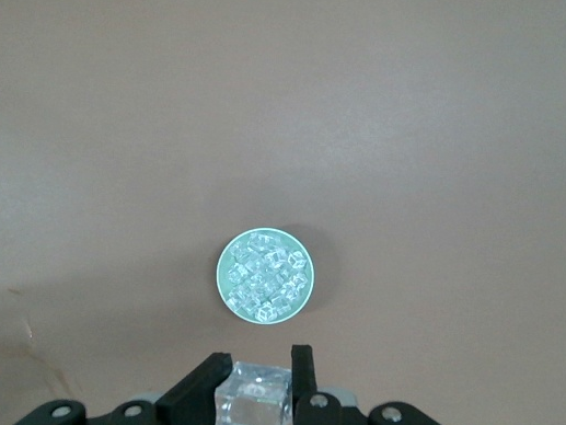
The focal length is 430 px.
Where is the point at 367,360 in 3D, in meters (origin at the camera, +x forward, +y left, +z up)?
(0.638, -0.127, -0.224)

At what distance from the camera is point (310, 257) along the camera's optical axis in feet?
1.914

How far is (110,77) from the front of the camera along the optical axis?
2.037 feet

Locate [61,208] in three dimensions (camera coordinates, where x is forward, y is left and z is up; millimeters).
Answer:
(636, 333, 6)

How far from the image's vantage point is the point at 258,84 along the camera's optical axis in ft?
2.019

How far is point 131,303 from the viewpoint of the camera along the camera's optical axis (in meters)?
0.642

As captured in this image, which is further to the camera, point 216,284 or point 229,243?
point 216,284

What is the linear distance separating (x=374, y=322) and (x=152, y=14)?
558mm

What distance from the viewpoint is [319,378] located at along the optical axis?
64.2 centimetres

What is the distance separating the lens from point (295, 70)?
2.009 feet

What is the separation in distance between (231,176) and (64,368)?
39.7 cm

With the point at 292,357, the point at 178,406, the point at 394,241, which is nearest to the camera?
the point at 178,406

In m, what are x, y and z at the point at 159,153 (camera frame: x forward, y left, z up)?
(0.626, 0.183, 0.086)

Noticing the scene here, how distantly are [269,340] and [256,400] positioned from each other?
0.525 m

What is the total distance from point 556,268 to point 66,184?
2.432 feet

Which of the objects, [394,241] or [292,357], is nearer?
[292,357]

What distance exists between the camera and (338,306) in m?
0.633

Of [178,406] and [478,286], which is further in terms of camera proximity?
[478,286]

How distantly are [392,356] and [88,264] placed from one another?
481 millimetres

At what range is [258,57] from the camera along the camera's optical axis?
0.613m

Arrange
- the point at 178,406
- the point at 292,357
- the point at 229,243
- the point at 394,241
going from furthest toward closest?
the point at 394,241, the point at 229,243, the point at 292,357, the point at 178,406

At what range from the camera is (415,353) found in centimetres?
63.5

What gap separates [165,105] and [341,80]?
25.8 cm
